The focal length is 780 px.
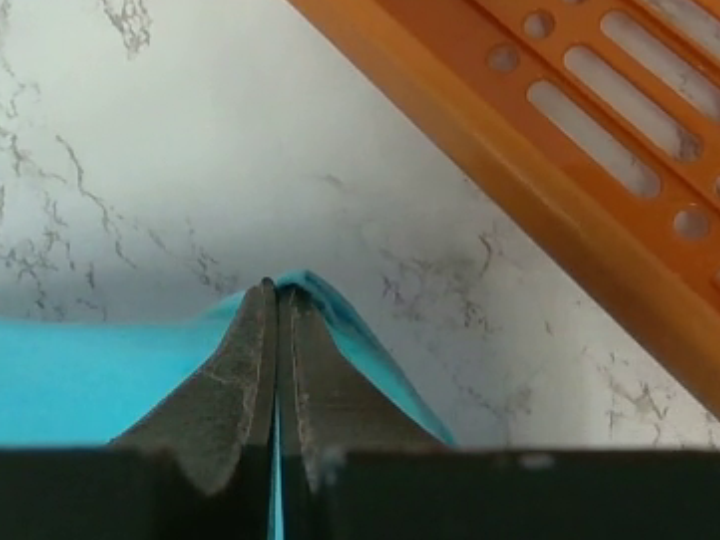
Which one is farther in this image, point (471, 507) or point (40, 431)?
point (40, 431)

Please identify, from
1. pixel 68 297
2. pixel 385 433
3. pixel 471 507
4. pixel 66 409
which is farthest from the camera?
pixel 68 297

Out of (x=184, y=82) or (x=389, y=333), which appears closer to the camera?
(x=389, y=333)

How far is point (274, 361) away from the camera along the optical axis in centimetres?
10.8

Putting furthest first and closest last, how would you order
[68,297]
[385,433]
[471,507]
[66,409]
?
[68,297] > [66,409] > [385,433] > [471,507]

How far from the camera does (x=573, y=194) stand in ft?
0.33

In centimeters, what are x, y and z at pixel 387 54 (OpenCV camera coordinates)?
(0.4, -3.0, 10.8)

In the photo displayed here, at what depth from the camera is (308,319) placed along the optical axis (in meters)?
0.13

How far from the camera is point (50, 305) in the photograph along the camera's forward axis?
306 millimetres

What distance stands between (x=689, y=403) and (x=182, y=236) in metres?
0.18

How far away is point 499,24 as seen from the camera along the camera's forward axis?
257 mm

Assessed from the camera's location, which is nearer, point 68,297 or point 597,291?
point 597,291

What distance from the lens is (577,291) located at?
0.26m

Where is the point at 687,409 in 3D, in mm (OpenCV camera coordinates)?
(99, 42, 250)

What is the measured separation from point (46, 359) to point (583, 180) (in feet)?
0.62

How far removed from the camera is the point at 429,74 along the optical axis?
106mm

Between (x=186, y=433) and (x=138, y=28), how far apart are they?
270mm

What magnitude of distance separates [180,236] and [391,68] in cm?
20.2

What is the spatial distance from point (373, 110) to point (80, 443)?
15.7 cm

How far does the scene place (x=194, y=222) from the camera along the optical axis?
0.971 feet

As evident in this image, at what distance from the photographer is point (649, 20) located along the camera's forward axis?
24.9 cm

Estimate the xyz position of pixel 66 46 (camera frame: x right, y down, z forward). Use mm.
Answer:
(-127, -96, 320)
